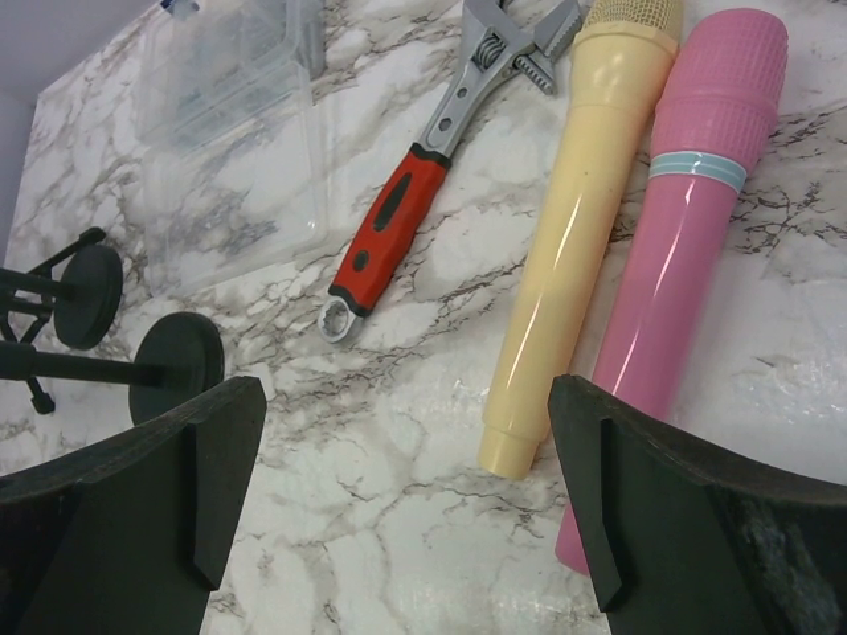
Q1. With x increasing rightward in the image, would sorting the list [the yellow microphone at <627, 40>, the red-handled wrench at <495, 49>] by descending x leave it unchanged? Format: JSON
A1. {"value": "yes"}

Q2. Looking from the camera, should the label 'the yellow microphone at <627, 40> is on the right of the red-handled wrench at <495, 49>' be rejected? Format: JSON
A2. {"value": "no"}

